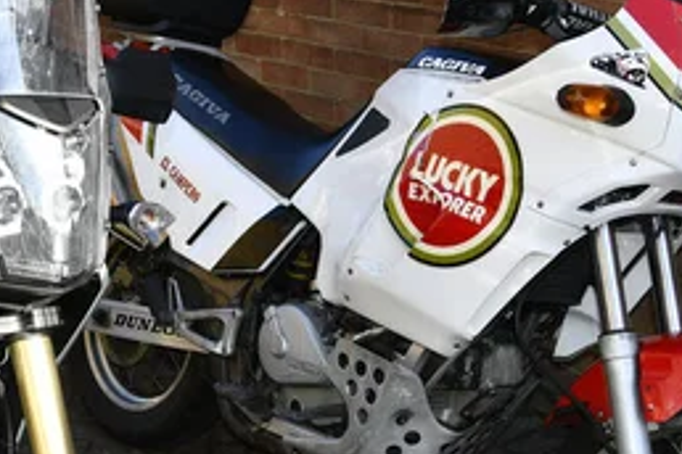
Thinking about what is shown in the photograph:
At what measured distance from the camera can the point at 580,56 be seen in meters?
2.98

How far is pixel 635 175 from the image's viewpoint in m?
2.91

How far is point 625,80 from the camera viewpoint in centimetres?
291

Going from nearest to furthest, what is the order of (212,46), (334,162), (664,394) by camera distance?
(664,394), (334,162), (212,46)

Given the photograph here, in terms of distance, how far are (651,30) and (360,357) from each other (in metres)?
1.02

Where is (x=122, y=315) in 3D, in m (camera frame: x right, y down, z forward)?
(-0.61, 0.25, 4.12)

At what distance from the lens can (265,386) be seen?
3.75m

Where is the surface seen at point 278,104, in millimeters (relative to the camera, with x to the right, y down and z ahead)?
(-167, -328, 4007)

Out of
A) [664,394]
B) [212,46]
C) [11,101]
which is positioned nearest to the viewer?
[11,101]

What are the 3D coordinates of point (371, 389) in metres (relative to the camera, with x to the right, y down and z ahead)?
(0.07, 0.37, 3.44)

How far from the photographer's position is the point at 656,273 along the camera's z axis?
313 centimetres

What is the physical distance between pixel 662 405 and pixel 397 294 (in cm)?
63

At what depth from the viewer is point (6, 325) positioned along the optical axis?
2.22m

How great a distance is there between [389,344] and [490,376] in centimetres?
24

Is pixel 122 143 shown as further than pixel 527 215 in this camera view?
Yes

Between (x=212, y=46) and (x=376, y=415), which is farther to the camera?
(x=212, y=46)

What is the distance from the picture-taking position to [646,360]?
3.00 metres

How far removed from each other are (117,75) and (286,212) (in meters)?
1.21

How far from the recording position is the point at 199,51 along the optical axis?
163 inches

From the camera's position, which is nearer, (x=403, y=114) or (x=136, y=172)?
(x=403, y=114)

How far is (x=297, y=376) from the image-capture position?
3.62 m

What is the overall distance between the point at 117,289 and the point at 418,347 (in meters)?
1.13

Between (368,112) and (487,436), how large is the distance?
0.81 m
